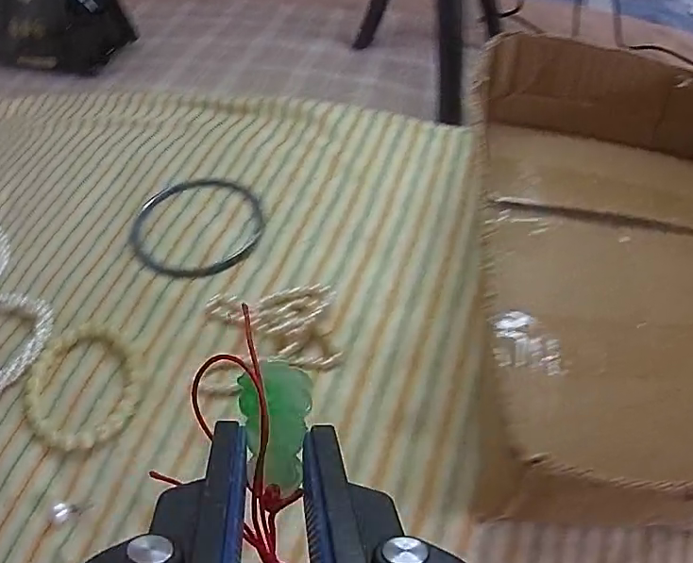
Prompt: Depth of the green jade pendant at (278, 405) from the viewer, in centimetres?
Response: around 12.8 cm

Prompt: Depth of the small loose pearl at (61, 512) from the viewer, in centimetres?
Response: around 19.1 cm

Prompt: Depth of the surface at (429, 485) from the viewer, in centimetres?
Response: around 20.5 cm

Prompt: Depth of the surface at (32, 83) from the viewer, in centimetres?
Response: around 40.8 cm

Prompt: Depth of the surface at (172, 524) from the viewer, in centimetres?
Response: around 8.3 cm

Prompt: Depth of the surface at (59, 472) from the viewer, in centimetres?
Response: around 20.3 cm

